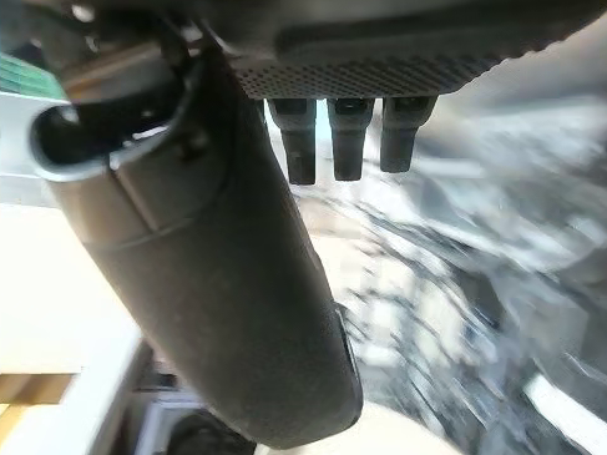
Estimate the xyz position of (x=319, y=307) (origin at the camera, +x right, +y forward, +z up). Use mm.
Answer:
(4, 83, -18)

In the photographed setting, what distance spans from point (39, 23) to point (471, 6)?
0.05 meters

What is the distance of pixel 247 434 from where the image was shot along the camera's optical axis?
9.7cm

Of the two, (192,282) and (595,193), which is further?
(595,193)

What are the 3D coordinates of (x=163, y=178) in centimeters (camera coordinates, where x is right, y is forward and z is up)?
(-1.9, 5.3, 0.7)

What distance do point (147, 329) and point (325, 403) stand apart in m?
0.05

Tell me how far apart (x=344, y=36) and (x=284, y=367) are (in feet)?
0.21

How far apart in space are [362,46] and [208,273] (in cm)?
4.2

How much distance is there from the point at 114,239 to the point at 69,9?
0.03 metres

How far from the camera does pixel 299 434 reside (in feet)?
0.33

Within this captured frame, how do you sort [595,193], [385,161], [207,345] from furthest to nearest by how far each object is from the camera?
[595,193]
[385,161]
[207,345]

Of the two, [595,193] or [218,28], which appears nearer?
[218,28]

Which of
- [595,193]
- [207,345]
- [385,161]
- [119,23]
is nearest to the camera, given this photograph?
[119,23]

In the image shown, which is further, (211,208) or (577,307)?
(577,307)

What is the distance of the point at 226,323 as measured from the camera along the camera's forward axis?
7.0 cm

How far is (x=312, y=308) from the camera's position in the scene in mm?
81

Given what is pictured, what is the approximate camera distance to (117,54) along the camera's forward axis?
0.05 meters

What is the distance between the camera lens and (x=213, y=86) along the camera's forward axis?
0.06 meters

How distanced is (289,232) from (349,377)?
0.05 meters

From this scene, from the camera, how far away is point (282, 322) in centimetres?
7.5

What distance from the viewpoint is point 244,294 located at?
0.225 ft

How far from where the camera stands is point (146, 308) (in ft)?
0.22

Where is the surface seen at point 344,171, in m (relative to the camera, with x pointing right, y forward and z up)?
(0.017, 0.152, 0.022)
